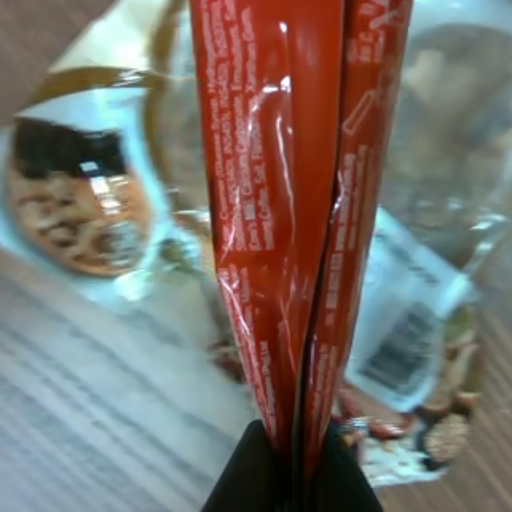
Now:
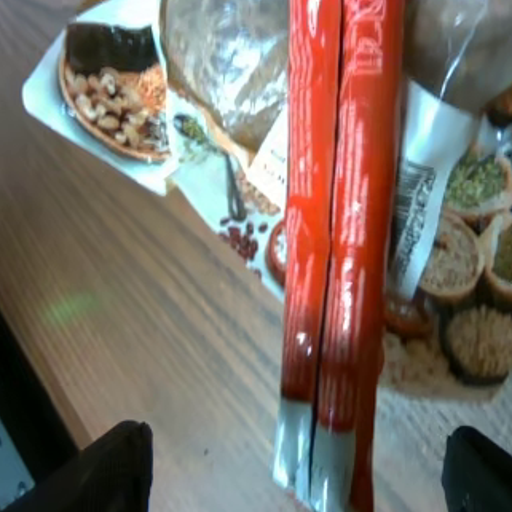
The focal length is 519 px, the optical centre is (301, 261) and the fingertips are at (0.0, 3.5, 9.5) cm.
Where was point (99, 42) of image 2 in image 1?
[48, 142]
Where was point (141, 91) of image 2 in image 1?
[93, 199]
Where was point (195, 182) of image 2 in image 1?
[176, 305]
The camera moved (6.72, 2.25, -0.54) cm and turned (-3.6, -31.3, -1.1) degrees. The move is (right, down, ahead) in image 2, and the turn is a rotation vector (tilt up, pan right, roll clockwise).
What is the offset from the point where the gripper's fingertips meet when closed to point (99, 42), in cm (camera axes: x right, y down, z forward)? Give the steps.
Match in image 1: (48, 142)
Lens distortion: small
With the camera's turn undone = (48, 142) rotated by (3.6, 31.3, 1.1) degrees = (350, 118)
Shift in x = 350 - 99 = 251 px
Pixels from centre = 350 - 301 = 49 px
Depth = (focal length * move right - pixels from centre * move ahead) / shift = (519 * 6.72 - 49 * (-0.54)) / 251 = (3487.68 - (-26.46)) / 251 = 3514.14 / 251 = 14.0 cm
Right of the camera = (x - centre x) * depth / focal length = (99 - 301) * 14.0 / 519 = -5.4 cm
Down from the camera = (y - centre y) * depth / focal length = (42 - 261) * 14.0 / 519 = -5.9 cm
Offset = (right, down, depth) - fingertips = (-5.4, -5.9, 14.0) - (0.0, 3.5, 9.5) = (-5.4, -9.4, 4.5) cm
Is that point where the fingertips would close? no
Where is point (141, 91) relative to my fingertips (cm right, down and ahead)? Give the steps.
Match in image 1: (93, 199)
Lens distortion: small
With the camera's turn undone = (93, 199) rotated by (3.6, 31.3, 1.1) degrees = (389, 168)
Shift in x = 389 - 141 = 248 px
Pixels from centre = 389 - 301 = 88 px
Depth = (focal length * move right - pixels from centre * move ahead) / shift = (519 * 6.72 - 88 * (-0.54)) / 248 = (3487.68 - (-47.52)) / 248 = 3535.2 / 248 = 14.3 cm
Right of the camera = (x - centre x) * depth / focal length = (141 - 301) * 14.3 / 519 = -4.4 cm
Down from the camera = (y - centre y) * depth / focal length = (91 - 261) * 14.3 / 519 = -4.7 cm
Offset = (right, down, depth) - fingertips = (-4.4, -4.7, 14.3) - (0.0, 3.5, 9.5) = (-4.4, -8.2, 4.8) cm
Is that point where the fingertips would close? no
